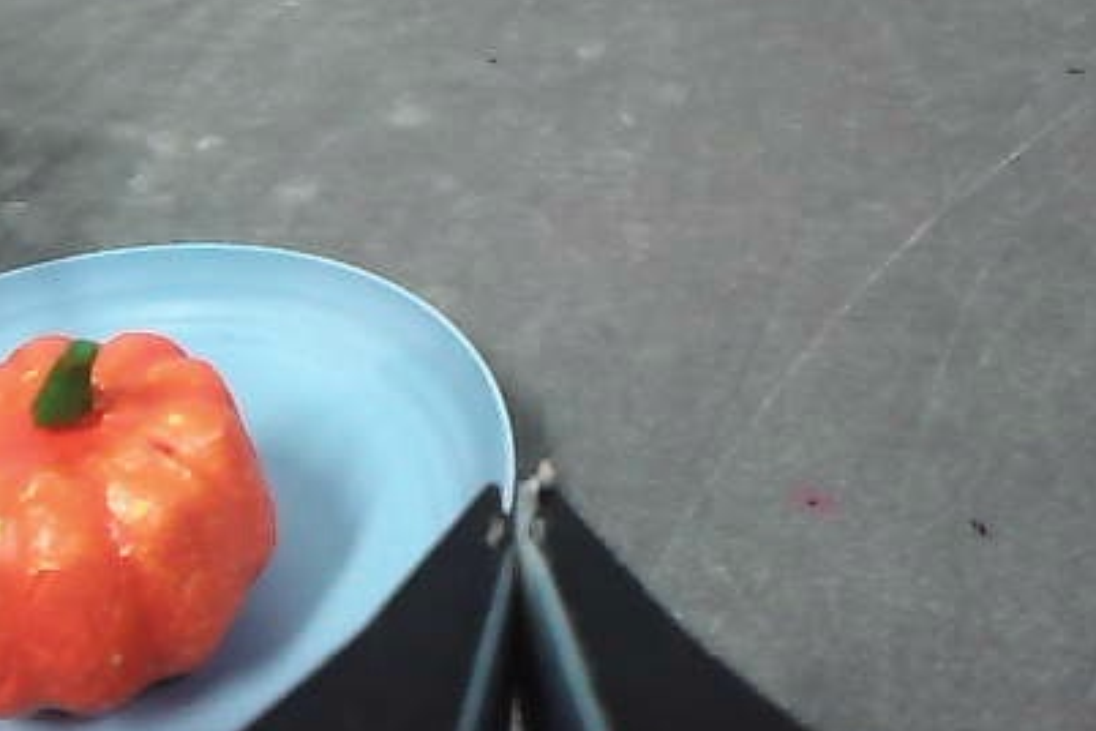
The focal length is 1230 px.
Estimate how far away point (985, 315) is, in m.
0.349
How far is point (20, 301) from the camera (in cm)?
35.1
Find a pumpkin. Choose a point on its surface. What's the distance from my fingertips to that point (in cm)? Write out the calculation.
Where the fingertips would meet: at (517, 517), depth ≈ 13.4 cm
Pumpkin: at (69, 519), depth ≈ 22.8 cm
Forward = object depth − fingertip depth = 22.8 − 13.4 = 9.4 cm
Right of the fingertips ≈ -8.3 cm
Down from the fingertips ≈ 1.8 cm
Straight-line distance = √(forward² + right² + down²) = √(9.4² + (-8.3)² + 1.8²) = 12.7 cm
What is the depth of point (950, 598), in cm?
26.9
